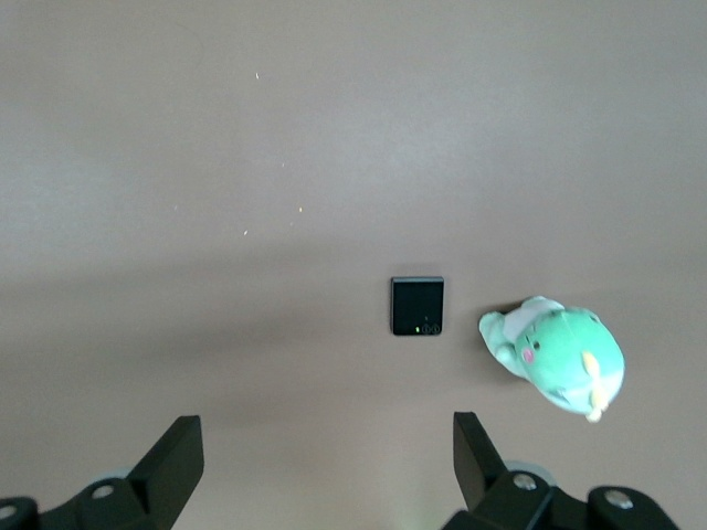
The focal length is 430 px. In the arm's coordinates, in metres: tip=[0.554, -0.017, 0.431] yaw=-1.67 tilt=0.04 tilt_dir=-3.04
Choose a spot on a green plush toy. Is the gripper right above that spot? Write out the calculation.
Green plush toy: at (558, 347)
Going straight down, the gripper lands at: (342, 261)
Error right in the image ≈ 0.225 m
Error up in the image ≈ -0.070 m
Image right, in the arm's axes = (cos(yaw), sin(yaw)) = (cos(-1.67), sin(-1.67)) = (-0.099, -0.995)
Image up, in the arm's axes = (-sin(yaw), cos(yaw)) = (0.995, -0.099)
Move = error right × image right + error up × image up = 0.225 × (-0.099, -0.995) + (-0.070) × (0.995, -0.099) = (-0.092, -0.217) m
Goal = tip + move = (0.554, -0.017) + (-0.092, -0.217) = (0.462, -0.234) m
Distance to move = √((-0.092)² + (-0.217)²) = 0.236 m
Lined up (within 0.02 m)? 0.236 ≥ 0.02, so no
